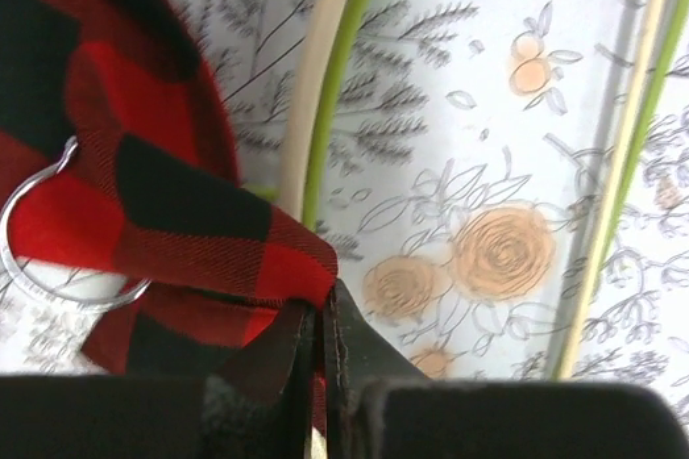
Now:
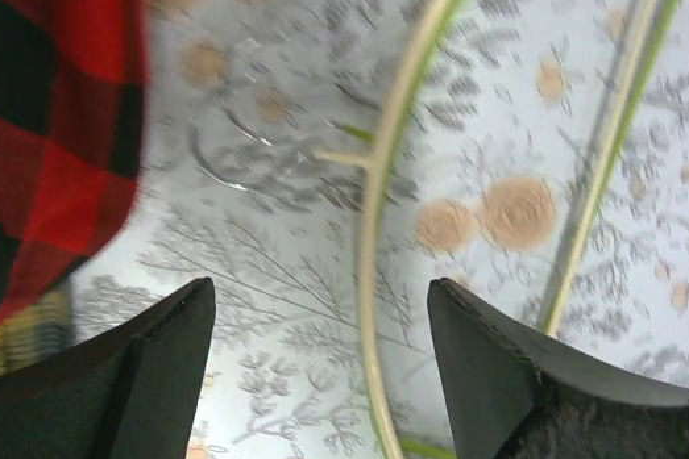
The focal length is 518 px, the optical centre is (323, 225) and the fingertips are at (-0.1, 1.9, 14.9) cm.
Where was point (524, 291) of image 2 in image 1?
[522, 347]
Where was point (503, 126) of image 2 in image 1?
[468, 144]
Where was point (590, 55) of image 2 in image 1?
[587, 22]
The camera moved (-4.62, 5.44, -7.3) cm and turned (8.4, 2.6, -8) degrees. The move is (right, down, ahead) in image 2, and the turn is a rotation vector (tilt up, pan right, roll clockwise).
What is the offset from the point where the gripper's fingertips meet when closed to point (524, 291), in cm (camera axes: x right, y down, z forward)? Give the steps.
Match in image 1: (522, 347)
Lens distortion: small
Without the rotation = (522, 347) rotated by (-8.4, -2.6, 8) degrees = (480, 454)
Disparity in y = 454 − 291 = 163 px
Pixels from centre = 454 − 225 = 229 px
Depth = (focal length × move down − pixels from centre × move ahead) ÷ disparity = (518 × 5.44 − 229 × (-7.3)) ÷ 163 = (2817.92 − (-1671.7)) ÷ 163 = 4489.62 ÷ 163 = 27.5 cm
Right of the camera = (x − centre x) × depth ÷ focal length = (524 − 323) × 27.5 ÷ 518 = 10.7 cm
Down from the camera = (y − centre y) × depth ÷ focal length = (291 − 225) × 27.5 ÷ 518 = 3.5 cm
Offset = (right, down, depth) − fingertips = (10.7, 3.5, 27.5) − (-0.1, 1.9, 14.9) = (10.8, 1.6, 12.6) cm
Would closing now pinch that exact spot? no
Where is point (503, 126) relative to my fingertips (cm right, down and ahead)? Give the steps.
Match in image 1: (468, 144)
Lens distortion: small
Without the rotation = (468, 144) rotated by (-8.4, -2.6, 8) degrees = (446, 240)
Disparity in y = 240 − 126 = 114 px
Pixels from centre = 240 − 225 = 15 px
Depth = (focal length × move down − pixels from centre × move ahead) ÷ disparity = (518 × 5.44 − 15 × (-7.3)) ÷ 114 = (2817.92 − (-109.5)) ÷ 114 = 2927.42 ÷ 114 = 25.7 cm
Right of the camera = (x − centre x) × depth ÷ focal length = (503 − 323) × 25.7 ÷ 518 = 8.9 cm
Down from the camera = (y − centre y) × depth ÷ focal length = (126 − 225) × 25.7 ÷ 518 = -4.9 cm
Offset = (right, down, depth) − fingertips = (8.9, -4.9, 25.7) − (-0.1, 1.9, 14.9) = (9.0, -6.8, 10.8) cm
Would closing now pinch that exact spot? no
